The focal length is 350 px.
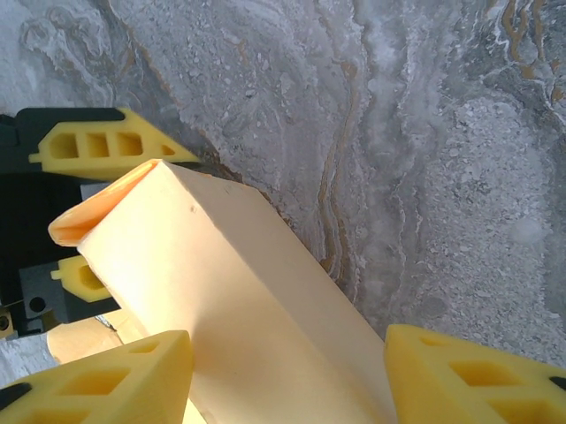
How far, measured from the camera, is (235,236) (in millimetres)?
102

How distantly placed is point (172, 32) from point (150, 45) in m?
0.017

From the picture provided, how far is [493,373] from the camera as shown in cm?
7.0

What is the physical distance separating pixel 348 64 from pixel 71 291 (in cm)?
16.4

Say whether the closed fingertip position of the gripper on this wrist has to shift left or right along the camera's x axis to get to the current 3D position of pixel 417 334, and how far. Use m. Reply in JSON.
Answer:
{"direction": "right", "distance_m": 0.031}

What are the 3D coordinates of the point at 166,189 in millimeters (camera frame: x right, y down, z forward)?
(-33, -6, 97)

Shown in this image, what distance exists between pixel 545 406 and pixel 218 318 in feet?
0.237

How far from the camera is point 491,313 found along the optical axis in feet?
0.530

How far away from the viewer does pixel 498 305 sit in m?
0.161

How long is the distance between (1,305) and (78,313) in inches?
1.06

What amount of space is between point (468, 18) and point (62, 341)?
0.264 meters

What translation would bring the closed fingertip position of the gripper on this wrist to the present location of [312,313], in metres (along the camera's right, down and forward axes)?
(0.008, -0.003, 0.017)

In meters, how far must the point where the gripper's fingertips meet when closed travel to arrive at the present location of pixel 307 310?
0.017

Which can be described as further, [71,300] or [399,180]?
[399,180]

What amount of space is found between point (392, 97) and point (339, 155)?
0.038m

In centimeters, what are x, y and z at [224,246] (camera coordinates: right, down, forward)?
(-1.6, 0.9, 9.4)

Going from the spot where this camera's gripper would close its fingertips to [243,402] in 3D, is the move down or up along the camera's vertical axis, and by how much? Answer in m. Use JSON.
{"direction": "down", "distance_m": 0.017}

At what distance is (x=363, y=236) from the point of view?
178mm

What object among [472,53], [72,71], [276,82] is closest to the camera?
[472,53]

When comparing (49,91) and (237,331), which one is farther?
(49,91)

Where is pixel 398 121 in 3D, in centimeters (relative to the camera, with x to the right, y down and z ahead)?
(5.6, -4.5, 16.9)

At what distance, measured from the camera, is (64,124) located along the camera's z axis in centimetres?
13.9

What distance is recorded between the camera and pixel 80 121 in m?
0.141

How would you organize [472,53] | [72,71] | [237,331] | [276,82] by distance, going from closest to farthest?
[237,331] < [472,53] < [276,82] < [72,71]

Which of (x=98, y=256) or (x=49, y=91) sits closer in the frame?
(x=98, y=256)

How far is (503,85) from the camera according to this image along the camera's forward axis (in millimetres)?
155

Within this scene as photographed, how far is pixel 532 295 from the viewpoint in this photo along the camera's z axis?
156 millimetres
